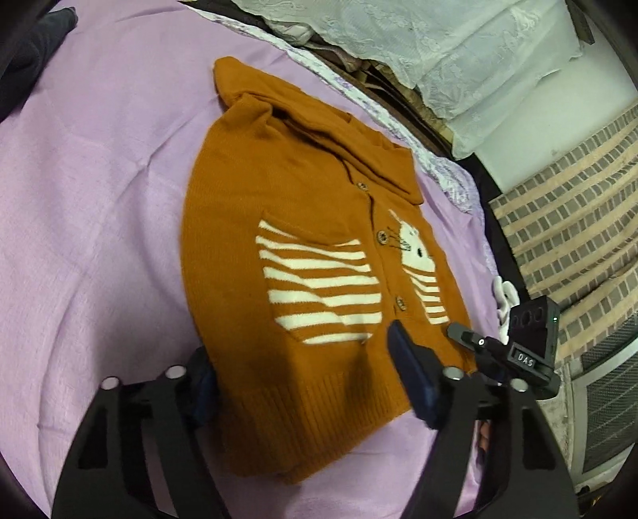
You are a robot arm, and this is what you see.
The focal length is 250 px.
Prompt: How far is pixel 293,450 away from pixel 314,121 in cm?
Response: I'd say 25.5 cm.

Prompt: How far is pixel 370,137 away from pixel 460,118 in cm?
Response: I'd say 67.7 cm.

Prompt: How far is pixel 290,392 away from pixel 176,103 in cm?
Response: I'd say 21.6 cm.

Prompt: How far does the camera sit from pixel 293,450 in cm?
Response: It's roughly 8.1 cm from the lens.

